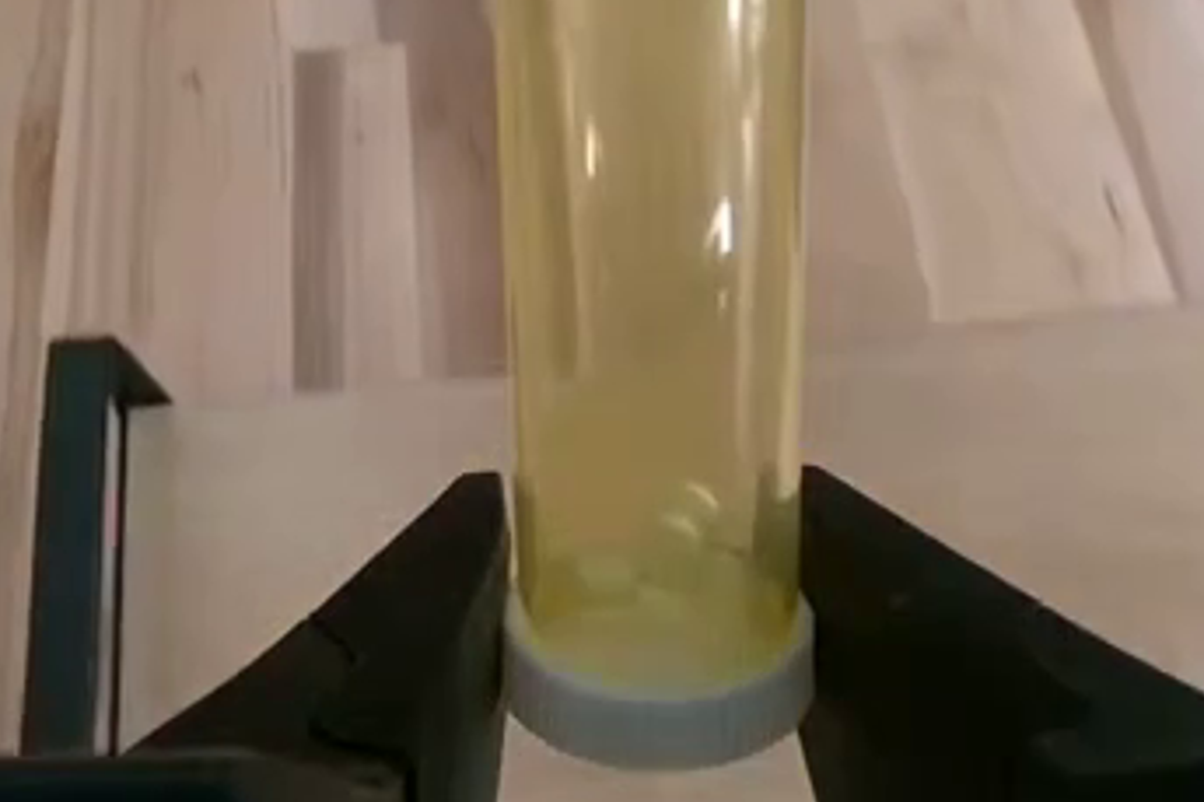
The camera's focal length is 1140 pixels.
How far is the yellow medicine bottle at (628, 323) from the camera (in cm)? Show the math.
Actual size ≈ 2.4 cm
Edge pixels: (510, 326), (804, 321)
Size in pixels = √((804 − 510)² + (326 − 321)²) = 294 px
Depth = focal length × actual size / size in pixels = 1140 × 2.4 / 294 = 9.3 cm
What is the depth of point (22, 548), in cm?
36.2
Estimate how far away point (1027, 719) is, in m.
0.061
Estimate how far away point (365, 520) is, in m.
0.217
